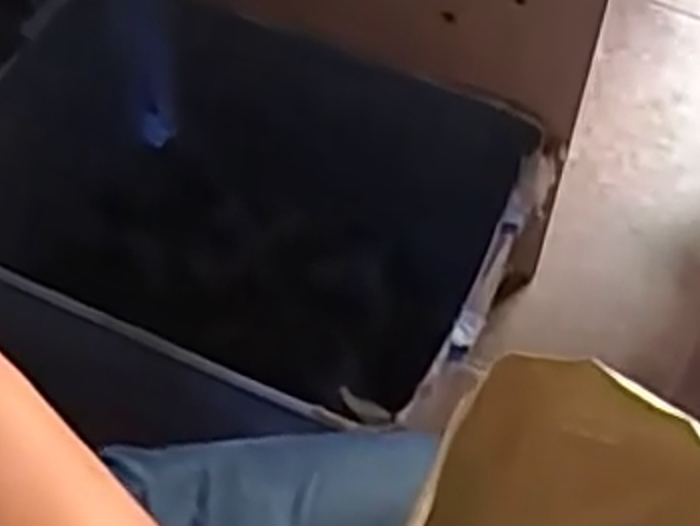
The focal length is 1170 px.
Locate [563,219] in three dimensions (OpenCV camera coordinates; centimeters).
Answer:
(25.6, -5.3, 141.9)

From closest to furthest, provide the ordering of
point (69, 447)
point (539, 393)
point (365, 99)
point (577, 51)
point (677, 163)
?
1. point (69, 447)
2. point (539, 393)
3. point (577, 51)
4. point (365, 99)
5. point (677, 163)

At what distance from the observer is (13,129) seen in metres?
1.070

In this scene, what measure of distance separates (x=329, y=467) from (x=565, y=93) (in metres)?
0.535

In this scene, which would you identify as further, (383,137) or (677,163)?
(677,163)

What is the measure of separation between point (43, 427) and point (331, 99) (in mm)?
887

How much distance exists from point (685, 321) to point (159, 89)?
2.131 feet

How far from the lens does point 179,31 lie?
1.210 metres

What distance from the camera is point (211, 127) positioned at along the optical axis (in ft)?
4.348

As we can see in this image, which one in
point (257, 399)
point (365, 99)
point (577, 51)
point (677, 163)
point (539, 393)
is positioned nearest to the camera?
point (539, 393)

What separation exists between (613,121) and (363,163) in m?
0.342

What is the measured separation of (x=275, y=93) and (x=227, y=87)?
0.190 feet

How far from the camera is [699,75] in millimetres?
1490

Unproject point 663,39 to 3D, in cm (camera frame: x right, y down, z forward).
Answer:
(40.1, -28.7, 151.4)

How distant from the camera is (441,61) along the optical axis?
1.079m

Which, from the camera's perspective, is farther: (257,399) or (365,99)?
(365,99)

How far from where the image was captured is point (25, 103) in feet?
3.547

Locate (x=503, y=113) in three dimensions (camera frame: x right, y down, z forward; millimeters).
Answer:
(143, -141, 1102)

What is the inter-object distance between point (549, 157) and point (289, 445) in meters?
0.508

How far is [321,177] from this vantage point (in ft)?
4.322

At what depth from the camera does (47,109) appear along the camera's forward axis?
1.086 meters

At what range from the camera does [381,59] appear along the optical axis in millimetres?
1118

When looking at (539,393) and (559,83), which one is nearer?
(539,393)
